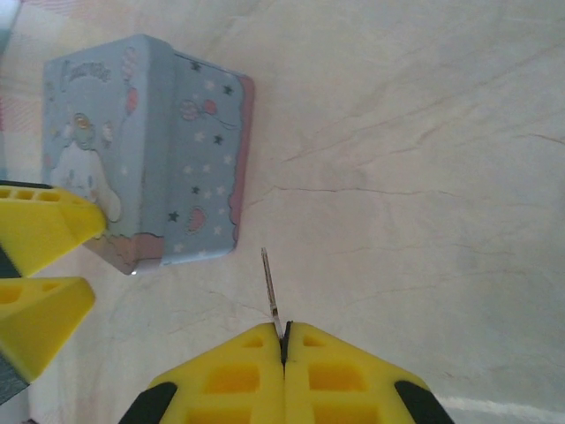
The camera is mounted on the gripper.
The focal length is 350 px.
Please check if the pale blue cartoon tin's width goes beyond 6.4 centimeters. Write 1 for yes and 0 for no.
1

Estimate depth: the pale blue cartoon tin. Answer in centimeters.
18.0 centimeters

